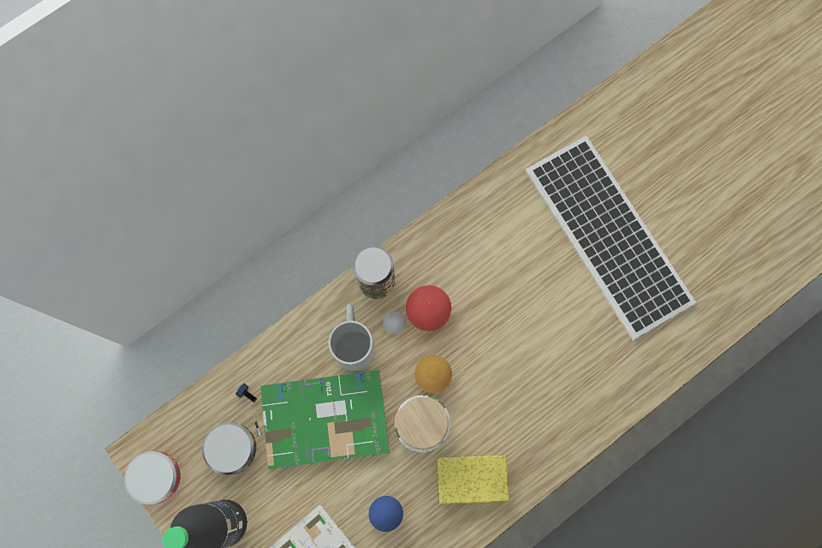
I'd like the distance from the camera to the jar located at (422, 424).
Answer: 1.31 m.
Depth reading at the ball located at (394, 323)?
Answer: 1.42 m.
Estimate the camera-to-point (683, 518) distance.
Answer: 1.36 m.
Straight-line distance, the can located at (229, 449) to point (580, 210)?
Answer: 0.73 m.
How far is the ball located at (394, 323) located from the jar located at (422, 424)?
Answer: 0.19 m.
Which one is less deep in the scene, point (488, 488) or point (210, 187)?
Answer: Point (488, 488).
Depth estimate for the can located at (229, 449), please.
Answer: 1.37 m.
